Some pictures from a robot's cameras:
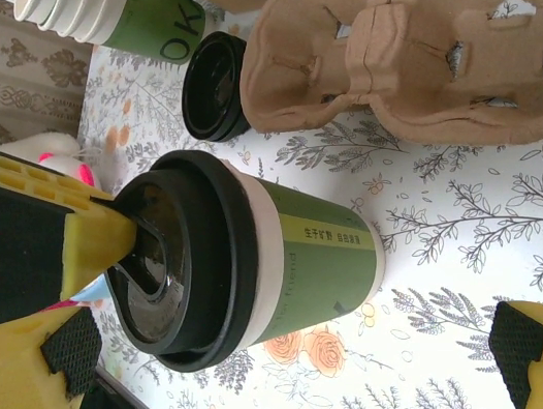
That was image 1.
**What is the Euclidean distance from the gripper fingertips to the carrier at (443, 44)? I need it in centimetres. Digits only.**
18.1

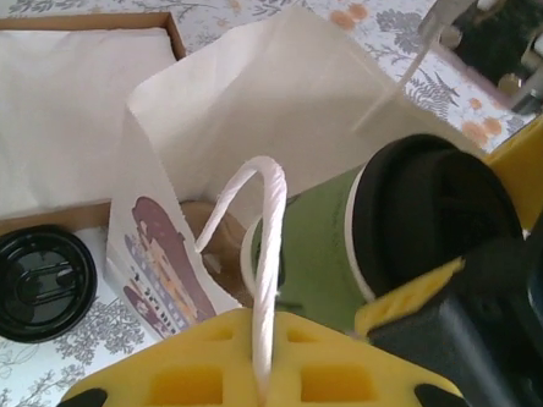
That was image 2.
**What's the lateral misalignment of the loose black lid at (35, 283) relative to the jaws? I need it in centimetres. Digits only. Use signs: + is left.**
17.8

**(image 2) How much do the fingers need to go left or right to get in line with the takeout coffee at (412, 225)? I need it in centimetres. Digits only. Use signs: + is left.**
-5.5

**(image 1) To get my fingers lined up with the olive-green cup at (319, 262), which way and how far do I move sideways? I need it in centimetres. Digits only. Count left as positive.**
-1.2

